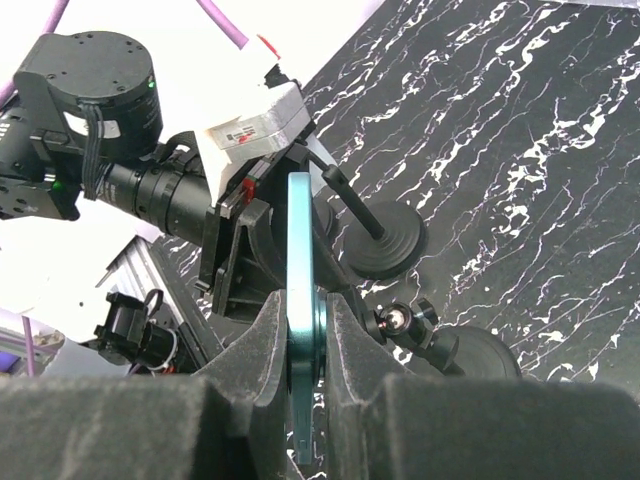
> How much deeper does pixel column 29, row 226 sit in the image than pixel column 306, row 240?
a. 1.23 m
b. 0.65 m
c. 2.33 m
b. 0.65 m
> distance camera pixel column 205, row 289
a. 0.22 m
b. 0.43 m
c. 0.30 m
c. 0.30 m
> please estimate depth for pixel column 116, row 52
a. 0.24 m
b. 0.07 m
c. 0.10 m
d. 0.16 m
a. 0.24 m
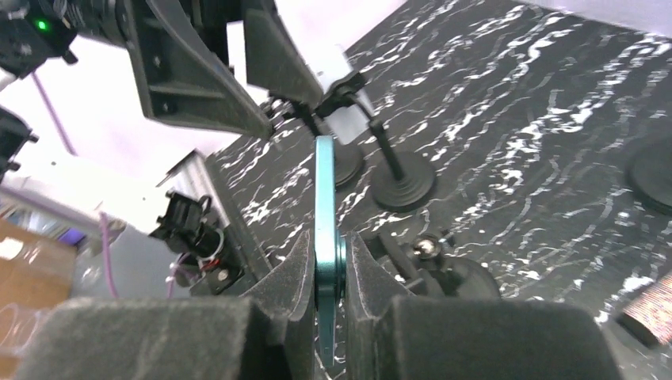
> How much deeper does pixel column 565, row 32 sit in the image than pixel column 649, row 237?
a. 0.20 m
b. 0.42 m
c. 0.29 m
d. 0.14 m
a. 0.20 m
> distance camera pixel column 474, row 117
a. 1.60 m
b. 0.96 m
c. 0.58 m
c. 0.58 m
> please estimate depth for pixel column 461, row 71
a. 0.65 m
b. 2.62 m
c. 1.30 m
a. 0.65 m
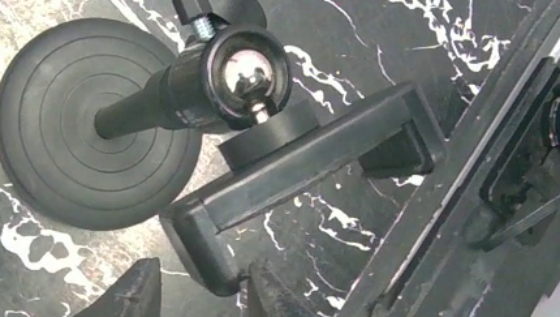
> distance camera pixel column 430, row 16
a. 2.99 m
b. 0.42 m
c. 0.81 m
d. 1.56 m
b. 0.42 m
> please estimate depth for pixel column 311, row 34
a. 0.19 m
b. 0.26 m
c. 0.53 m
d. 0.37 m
d. 0.37 m
